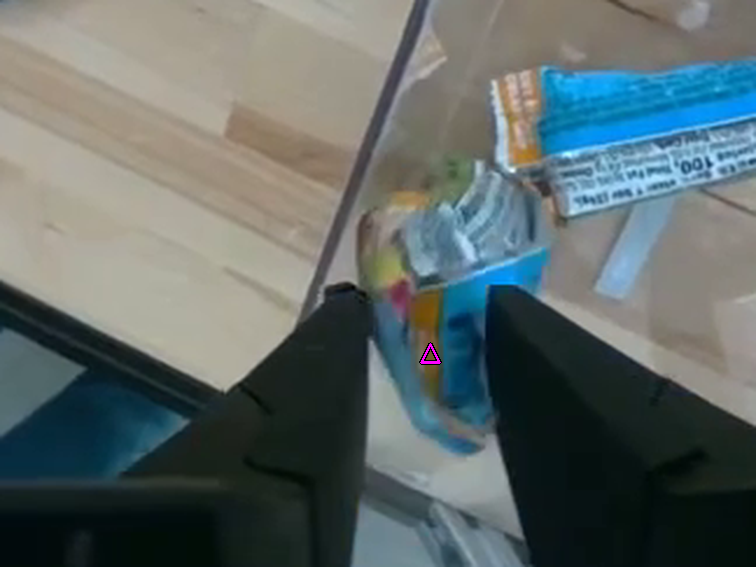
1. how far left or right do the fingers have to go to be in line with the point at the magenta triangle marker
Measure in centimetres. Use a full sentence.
I need to move sideways to line up with the point at the magenta triangle marker, and the move is 0.2 cm left.
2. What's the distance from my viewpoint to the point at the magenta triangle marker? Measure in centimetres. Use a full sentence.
Seen from the camera, the point at the magenta triangle marker lies at a depth of 10.5 cm.
